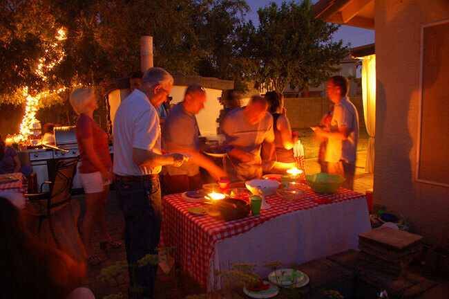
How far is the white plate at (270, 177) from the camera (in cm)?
366.6
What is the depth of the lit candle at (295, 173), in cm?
359.6
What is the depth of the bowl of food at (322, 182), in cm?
302.5
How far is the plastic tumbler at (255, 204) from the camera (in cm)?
251.2
